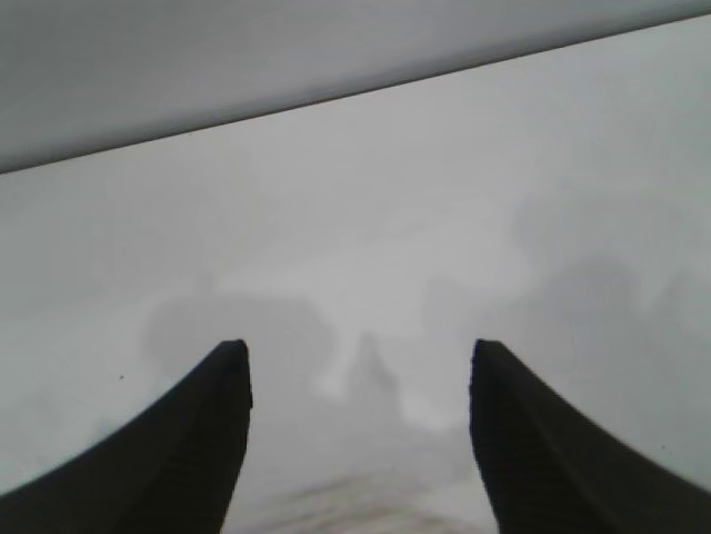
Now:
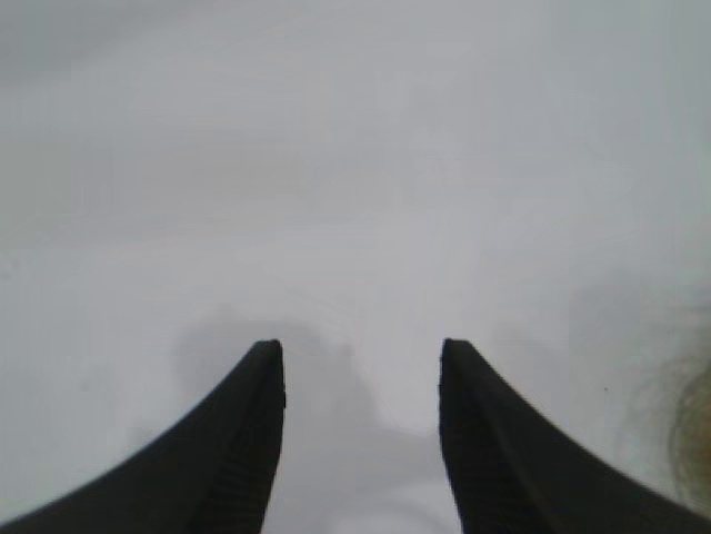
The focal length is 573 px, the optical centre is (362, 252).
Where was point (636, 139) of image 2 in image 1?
[408, 396]
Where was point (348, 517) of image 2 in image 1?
out of view
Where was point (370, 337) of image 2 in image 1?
out of view
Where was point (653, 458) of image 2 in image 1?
out of view
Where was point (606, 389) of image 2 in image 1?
out of view
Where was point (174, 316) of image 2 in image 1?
out of view
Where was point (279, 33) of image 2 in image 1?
out of view
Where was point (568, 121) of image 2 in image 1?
[320, 386]
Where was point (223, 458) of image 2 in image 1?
on the gripper
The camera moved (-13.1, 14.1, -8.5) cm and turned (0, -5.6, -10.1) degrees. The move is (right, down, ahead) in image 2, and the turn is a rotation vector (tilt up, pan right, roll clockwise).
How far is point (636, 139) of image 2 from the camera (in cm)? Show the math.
In image 1: (408, 396)
Lens distortion: small
With the camera's turn undone = (408, 396) rotated by (0, 5.6, 10.1) degrees = (438, 408)
Parallax in y = 408 − 139 = 269 px
Pixels from centre = 408 − 252 = 156 px
Depth = (focal length × move down − pixels from centre × move ahead) / parallax = (573 × 14.1 − 156 × (-8.5)) / 269 = (8079.3 − (-1326)) / 269 = 9405.3 / 269 = 35.0 cm
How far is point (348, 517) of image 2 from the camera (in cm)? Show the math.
In image 1: out of view, so can't triangulate
Depth by eye ≈ 30.4 cm
